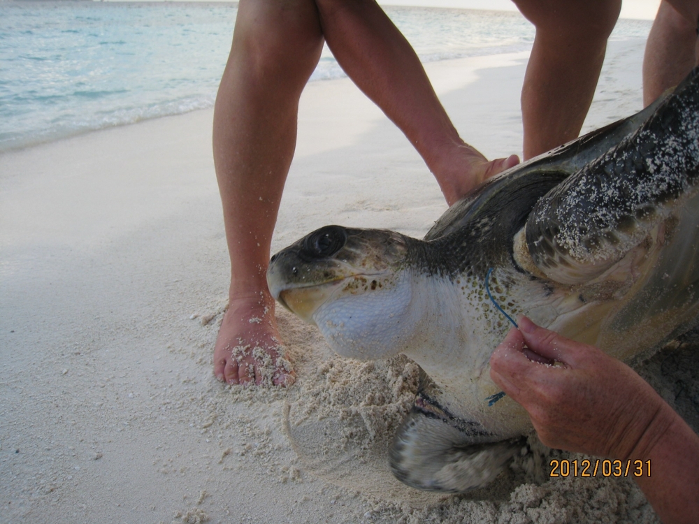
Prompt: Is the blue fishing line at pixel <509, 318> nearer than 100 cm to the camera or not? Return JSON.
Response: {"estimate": true}

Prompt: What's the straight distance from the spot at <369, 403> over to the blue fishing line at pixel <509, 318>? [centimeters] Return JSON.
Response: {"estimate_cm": 24.0}

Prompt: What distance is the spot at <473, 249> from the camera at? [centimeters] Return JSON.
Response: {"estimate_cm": 68.0}

